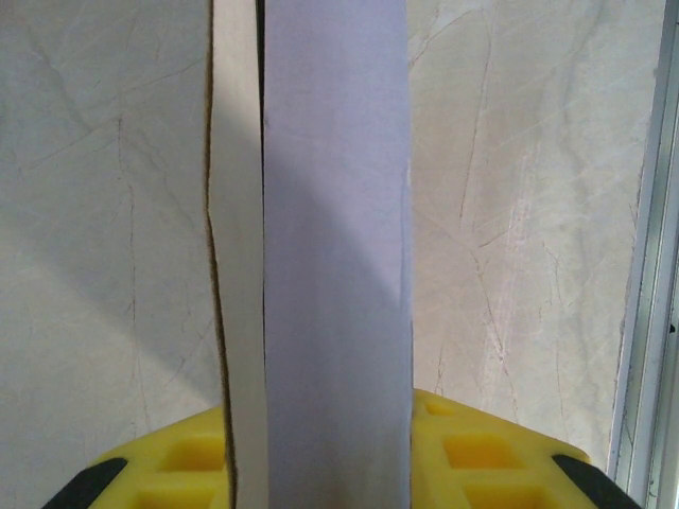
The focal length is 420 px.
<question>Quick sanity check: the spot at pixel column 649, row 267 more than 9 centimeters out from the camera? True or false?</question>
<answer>True</answer>
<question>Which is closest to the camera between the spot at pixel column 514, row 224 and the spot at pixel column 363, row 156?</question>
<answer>spot at pixel column 363, row 156</answer>
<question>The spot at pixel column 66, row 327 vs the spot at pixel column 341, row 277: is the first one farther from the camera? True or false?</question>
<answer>True</answer>
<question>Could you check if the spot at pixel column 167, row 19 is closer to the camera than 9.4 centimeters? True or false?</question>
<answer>False</answer>
